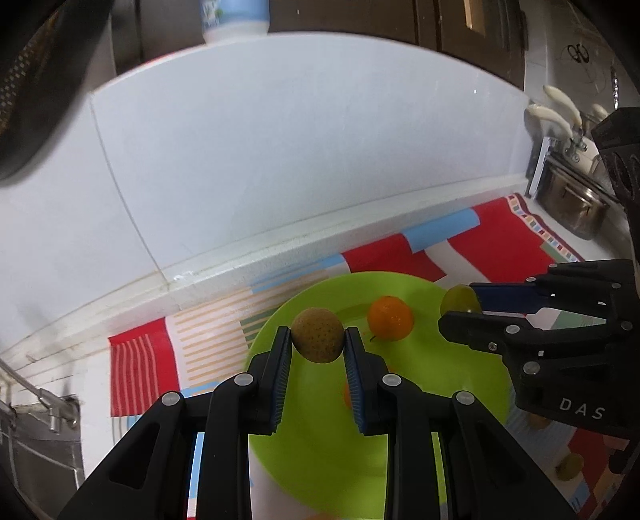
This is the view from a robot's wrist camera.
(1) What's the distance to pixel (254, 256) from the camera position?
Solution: Approx. 23.9 cm.
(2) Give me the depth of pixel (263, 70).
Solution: Approx. 13.9 cm.
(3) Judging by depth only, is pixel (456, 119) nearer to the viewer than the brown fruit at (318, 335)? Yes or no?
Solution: No.
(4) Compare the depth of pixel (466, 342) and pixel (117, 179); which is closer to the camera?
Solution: Pixel (466, 342).
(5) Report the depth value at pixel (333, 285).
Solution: Approx. 23.5 cm.
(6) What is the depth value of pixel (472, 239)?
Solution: Approx. 29.7 cm.
